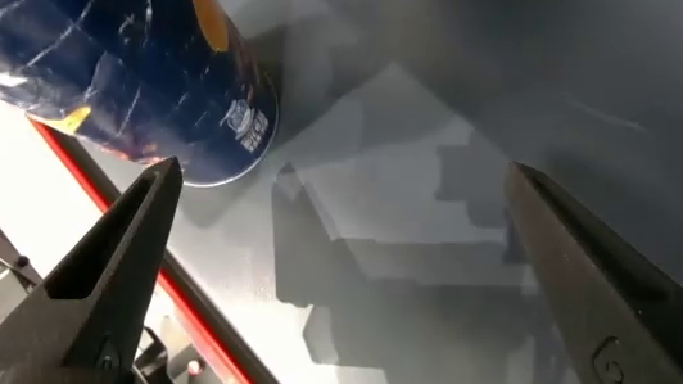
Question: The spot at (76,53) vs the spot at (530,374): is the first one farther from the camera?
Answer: no

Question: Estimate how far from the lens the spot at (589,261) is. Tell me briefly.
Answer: That's 8.6 cm.

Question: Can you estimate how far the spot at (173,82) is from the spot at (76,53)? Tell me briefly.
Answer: Estimated: 3.1 cm.

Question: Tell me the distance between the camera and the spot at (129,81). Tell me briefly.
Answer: It's roughly 10.0 cm from the lens.

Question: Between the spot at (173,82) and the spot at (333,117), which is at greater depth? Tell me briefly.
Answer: Probably the spot at (333,117).

